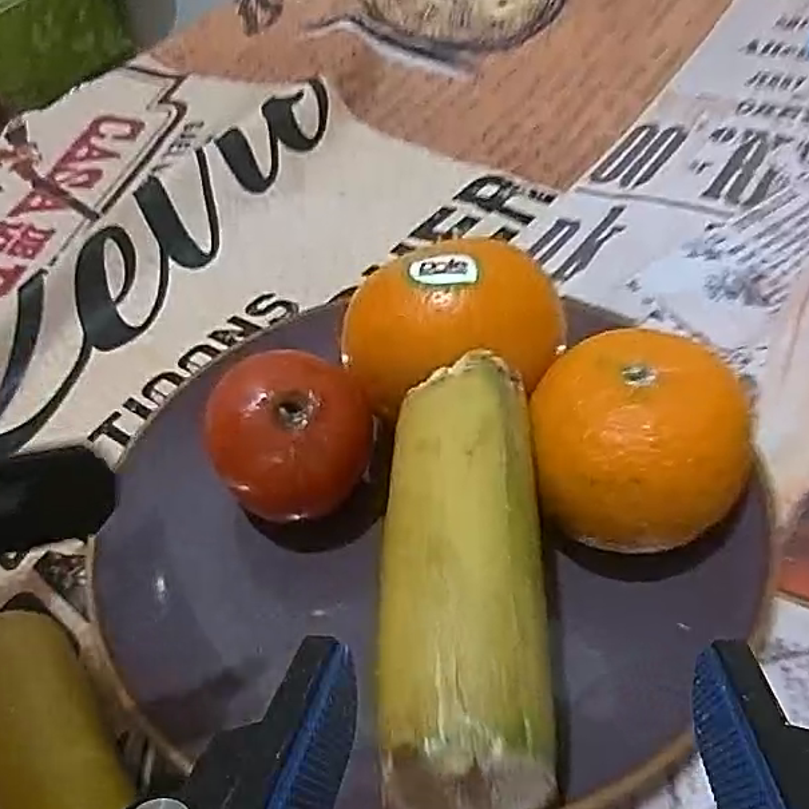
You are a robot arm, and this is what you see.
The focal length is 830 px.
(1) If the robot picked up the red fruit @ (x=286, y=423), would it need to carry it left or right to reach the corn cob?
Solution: right
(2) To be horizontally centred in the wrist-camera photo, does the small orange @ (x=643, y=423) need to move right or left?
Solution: left
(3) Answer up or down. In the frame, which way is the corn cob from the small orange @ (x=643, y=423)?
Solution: down
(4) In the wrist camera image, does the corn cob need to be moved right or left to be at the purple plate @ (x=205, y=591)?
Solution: left
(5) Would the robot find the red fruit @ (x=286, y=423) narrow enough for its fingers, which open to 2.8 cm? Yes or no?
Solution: no
